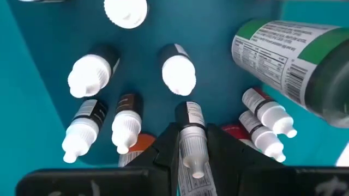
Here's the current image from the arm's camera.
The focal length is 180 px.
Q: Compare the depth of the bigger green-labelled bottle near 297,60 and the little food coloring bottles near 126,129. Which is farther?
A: little food coloring bottles
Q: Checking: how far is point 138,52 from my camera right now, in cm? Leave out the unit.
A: 11.9
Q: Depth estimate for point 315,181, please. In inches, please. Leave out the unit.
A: 1.4
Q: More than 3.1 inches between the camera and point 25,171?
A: yes
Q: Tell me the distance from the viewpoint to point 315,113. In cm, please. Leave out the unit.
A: 6.6
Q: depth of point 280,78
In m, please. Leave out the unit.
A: 0.077
